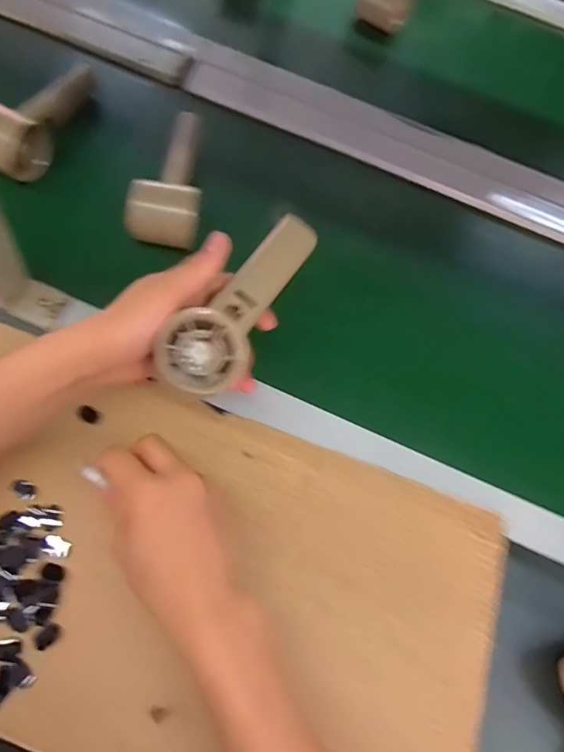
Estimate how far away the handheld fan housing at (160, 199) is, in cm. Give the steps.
Endpoints: (181, 111), (162, 246)
Physical size ~ 13.7 cm
Size in the image = sqrt((181 - 162)**2 + (246 - 111)**2) = 136 px
Focal length ~ 480 px
Distance from the camera = focal length * physical size / size in the image = 480 * 13.7 / 136 = 48.4 cm
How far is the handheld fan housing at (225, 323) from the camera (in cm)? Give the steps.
Endpoints: (157, 378), (317, 235)
Physical size ~ 15.4 cm
Size in the image = sqrt((317 - 157)**2 + (378 - 235)**2) = 215 px
Distance from the camera = focal length * physical size / size in the image = 480 * 15.4 / 215 = 34.4 cm
